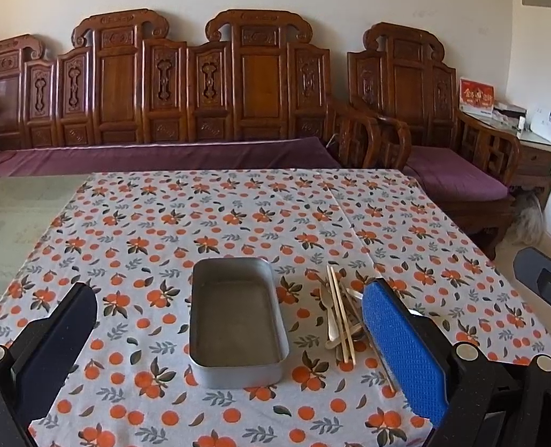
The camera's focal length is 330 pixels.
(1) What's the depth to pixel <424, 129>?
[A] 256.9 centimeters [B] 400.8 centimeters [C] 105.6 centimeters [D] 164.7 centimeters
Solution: [D] 164.7 centimeters
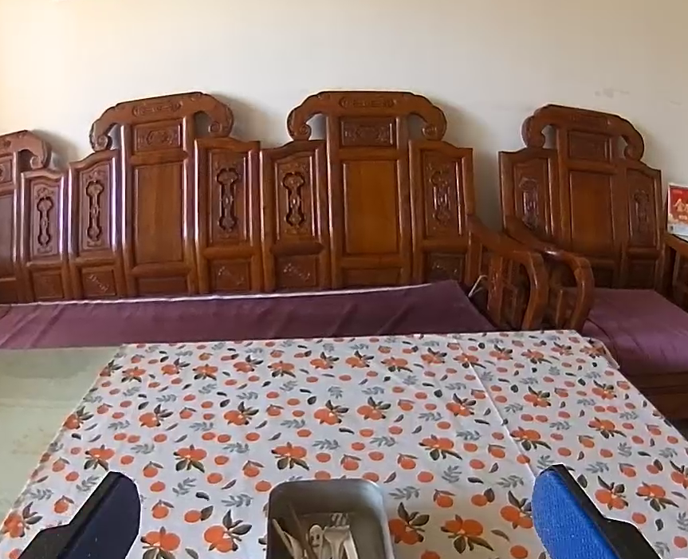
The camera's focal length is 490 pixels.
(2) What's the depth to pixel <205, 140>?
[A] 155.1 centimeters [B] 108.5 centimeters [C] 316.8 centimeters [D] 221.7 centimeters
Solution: [A] 155.1 centimeters
